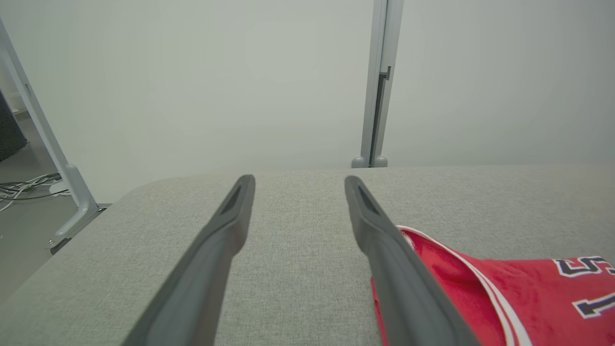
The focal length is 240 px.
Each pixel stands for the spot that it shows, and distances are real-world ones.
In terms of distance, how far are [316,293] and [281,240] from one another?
7.7 cm

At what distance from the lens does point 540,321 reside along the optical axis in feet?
0.50

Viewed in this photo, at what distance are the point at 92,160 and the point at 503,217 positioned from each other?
1131 millimetres

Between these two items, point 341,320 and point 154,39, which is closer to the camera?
point 341,320

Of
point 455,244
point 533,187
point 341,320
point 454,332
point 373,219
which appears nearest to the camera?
point 454,332

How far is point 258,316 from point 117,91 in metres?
0.79

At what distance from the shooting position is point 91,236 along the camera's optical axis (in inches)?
12.36

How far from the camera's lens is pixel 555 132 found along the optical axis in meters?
0.68

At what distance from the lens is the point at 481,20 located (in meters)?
0.56

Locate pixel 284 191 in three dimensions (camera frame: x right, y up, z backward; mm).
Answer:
(-35, -45, -369)

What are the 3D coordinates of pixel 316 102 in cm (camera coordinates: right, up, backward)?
(2.9, 17.2, -67.2)

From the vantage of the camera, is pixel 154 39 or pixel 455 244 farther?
pixel 154 39

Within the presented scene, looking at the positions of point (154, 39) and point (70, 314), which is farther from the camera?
point (154, 39)

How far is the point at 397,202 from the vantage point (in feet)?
1.06

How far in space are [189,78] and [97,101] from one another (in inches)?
12.46

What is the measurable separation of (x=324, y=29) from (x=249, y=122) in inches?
12.89

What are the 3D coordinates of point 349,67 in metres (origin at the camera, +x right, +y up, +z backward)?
(0.112, 0.254, -0.625)

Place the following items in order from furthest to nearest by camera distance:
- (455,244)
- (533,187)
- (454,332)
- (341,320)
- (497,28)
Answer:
(497,28) > (533,187) > (455,244) > (341,320) > (454,332)

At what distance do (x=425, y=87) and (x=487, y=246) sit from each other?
1.676 feet

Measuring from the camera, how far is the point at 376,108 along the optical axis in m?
0.69

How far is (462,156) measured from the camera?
0.73 m

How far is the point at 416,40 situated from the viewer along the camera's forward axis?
1.931 ft

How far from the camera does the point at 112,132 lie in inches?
29.49
